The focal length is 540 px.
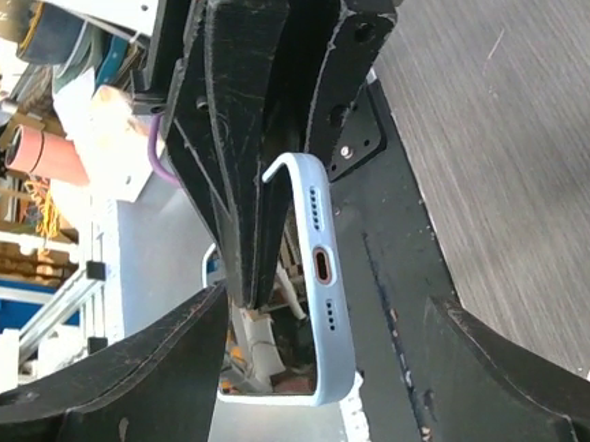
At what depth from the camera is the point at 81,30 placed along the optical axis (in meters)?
0.771

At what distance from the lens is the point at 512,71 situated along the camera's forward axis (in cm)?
37.6

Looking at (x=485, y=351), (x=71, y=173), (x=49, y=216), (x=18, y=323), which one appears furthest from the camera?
(x=49, y=216)

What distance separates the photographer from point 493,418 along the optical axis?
0.262ft

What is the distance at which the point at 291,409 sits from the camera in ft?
1.518

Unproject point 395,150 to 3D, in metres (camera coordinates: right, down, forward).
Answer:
(0.084, -0.058, 0.441)

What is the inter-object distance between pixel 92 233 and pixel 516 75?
2.176 feet

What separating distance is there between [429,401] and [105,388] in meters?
0.331

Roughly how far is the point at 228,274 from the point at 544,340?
213 mm

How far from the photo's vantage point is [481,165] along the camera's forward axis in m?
0.378

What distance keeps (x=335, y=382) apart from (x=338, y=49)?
104 mm

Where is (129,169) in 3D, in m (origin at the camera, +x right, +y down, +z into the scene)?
(-0.215, -0.066, 0.715)

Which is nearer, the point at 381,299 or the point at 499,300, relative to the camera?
the point at 499,300

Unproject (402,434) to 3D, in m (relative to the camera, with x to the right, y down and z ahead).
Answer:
(0.077, 0.154, 0.375)

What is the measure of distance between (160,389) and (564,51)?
36.0 centimetres

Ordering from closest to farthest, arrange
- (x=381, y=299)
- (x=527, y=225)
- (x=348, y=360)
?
(x=348, y=360) → (x=527, y=225) → (x=381, y=299)

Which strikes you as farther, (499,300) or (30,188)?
(30,188)

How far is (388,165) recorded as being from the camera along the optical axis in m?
0.442

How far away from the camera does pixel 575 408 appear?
62 millimetres

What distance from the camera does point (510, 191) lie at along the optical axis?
0.357 meters

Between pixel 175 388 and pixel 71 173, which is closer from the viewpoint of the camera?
pixel 175 388

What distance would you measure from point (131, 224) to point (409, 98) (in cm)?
45.0

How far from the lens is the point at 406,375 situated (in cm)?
38.5
